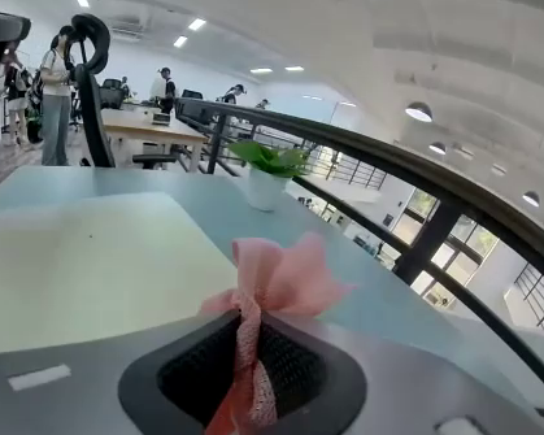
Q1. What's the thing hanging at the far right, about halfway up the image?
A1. It's a dome-shaped ceiling lamp.

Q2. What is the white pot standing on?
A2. The white pot is standing on the blue-grey tabletop.

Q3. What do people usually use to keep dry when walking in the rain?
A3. An umbrella or raincoat

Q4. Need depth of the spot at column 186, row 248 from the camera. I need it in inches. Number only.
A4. 7.2

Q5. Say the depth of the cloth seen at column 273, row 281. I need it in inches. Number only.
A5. 4.7

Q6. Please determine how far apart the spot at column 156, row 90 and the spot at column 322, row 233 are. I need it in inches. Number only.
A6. 77.8

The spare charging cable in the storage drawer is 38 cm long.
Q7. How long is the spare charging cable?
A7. The spare charging cable is 38 cm long.

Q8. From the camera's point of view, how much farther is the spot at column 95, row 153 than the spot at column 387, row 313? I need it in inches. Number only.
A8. 2.5

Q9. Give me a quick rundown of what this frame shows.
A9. A wrist or gripper camera view of a pink cloth up close, with a table beside a dark railing and people in a bright open office behind.

